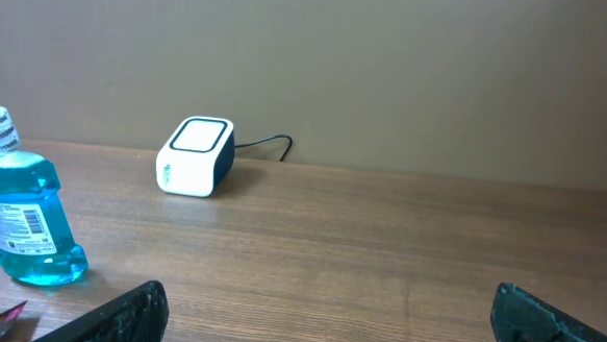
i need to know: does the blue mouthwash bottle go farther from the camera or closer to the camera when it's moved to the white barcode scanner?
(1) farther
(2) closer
(1)
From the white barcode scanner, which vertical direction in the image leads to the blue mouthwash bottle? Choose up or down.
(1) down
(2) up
(1)
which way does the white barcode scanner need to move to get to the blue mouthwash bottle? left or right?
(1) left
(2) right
(1)
